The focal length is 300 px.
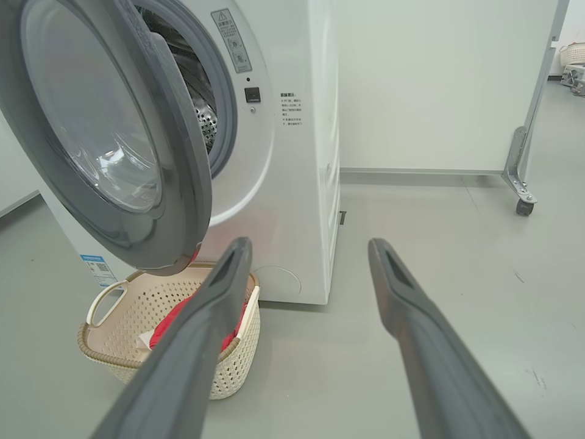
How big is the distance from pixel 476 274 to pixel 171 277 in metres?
0.674

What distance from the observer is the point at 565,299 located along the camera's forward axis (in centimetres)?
58.3

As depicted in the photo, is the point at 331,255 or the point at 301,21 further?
the point at 331,255

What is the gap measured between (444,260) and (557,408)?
0.370 m

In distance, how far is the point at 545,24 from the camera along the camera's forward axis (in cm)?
77.1

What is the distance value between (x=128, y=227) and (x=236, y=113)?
243 mm

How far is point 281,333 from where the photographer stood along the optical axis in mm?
591

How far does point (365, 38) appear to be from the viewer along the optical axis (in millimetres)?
874

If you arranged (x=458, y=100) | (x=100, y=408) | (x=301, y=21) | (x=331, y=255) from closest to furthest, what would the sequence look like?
(x=301, y=21) → (x=100, y=408) → (x=331, y=255) → (x=458, y=100)

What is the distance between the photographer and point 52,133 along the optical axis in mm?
513

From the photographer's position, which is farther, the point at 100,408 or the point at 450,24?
the point at 450,24

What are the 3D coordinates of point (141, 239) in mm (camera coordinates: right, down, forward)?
(-223, 30, 444)

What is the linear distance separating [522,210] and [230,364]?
912 millimetres

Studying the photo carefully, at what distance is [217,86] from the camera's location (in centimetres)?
43.8

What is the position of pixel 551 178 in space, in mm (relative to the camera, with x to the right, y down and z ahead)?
(914, -145, 1029)

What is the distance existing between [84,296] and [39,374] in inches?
8.73

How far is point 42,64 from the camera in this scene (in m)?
0.467

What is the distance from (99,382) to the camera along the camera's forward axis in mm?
537

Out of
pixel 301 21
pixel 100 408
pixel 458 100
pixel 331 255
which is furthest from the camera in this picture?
pixel 458 100

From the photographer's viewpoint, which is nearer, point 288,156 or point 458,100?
point 288,156

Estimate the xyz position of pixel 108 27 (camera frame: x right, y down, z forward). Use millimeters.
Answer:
(-149, -155, 250)

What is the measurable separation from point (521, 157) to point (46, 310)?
141.7cm

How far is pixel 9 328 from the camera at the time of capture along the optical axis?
0.680m
